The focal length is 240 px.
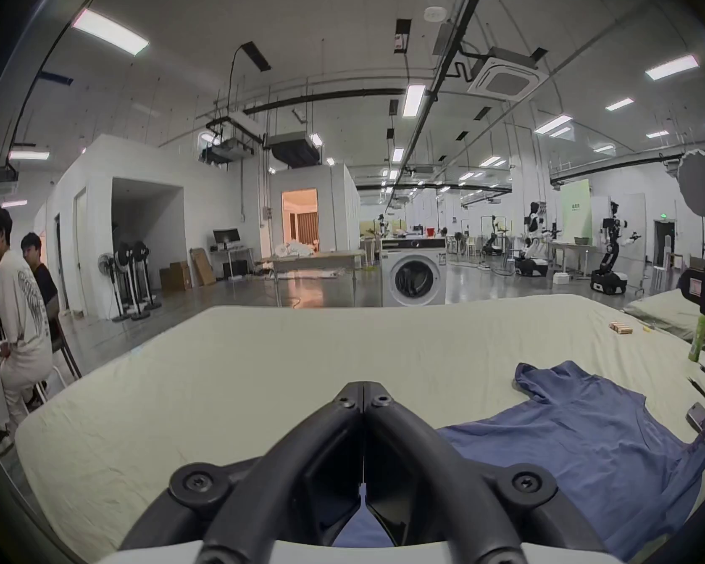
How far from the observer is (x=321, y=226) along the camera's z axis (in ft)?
22.628

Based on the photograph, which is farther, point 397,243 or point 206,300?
point 206,300

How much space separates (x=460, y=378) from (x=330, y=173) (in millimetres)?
7020

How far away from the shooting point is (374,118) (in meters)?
7.122

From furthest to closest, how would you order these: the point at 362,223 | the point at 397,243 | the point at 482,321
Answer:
the point at 362,223, the point at 397,243, the point at 482,321

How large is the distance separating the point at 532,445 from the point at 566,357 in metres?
0.357

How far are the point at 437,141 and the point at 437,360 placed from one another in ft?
32.011

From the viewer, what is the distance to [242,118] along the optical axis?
355.1cm

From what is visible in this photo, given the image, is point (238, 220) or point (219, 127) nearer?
point (219, 127)

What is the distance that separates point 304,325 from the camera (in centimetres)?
86.2

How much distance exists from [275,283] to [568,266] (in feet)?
21.033

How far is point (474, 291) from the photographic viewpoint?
333.9 cm

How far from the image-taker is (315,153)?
20.101ft

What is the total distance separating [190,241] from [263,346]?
17.372 feet

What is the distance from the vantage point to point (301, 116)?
676.6 centimetres

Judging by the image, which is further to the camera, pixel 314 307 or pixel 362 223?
pixel 362 223

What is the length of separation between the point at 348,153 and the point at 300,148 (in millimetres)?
3836

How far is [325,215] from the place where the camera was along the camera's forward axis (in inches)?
268.04

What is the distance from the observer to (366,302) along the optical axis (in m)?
3.141

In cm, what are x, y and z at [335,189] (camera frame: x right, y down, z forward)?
(-52.3, -271.0, 662.9)

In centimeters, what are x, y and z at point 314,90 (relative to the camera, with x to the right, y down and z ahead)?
(-105.1, -509.7, 495.4)

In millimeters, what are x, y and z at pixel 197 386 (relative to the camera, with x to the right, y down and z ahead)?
(-369, 247, 452)

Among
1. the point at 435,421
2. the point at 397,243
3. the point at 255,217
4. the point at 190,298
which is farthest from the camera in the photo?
the point at 255,217
